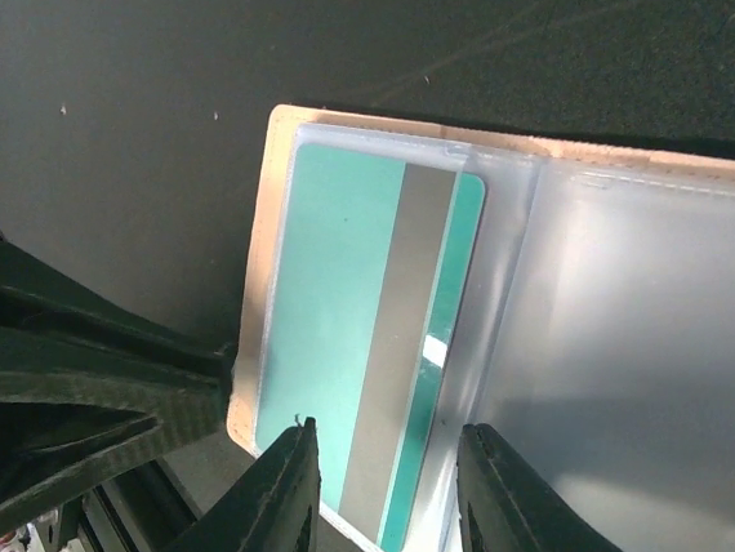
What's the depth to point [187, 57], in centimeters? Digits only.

18.6

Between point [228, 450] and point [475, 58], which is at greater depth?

point [228, 450]

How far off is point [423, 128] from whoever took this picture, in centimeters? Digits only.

11.5

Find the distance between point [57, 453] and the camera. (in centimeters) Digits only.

13.2

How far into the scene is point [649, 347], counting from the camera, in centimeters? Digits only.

8.2

